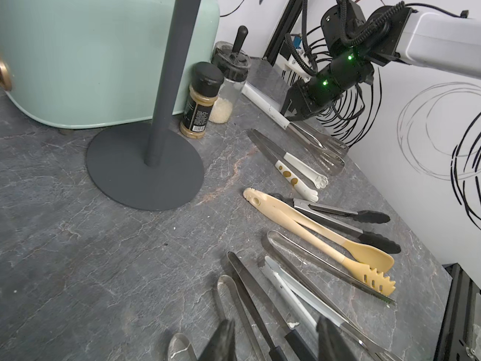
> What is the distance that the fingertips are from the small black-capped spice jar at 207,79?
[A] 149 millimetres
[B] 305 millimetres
B
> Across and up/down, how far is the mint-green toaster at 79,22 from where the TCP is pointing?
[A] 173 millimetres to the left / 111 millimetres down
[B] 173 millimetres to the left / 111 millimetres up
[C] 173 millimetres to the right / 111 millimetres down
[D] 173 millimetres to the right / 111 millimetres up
B
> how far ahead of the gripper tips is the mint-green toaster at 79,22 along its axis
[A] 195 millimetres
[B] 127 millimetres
A
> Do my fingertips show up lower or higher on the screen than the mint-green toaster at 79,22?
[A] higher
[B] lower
B
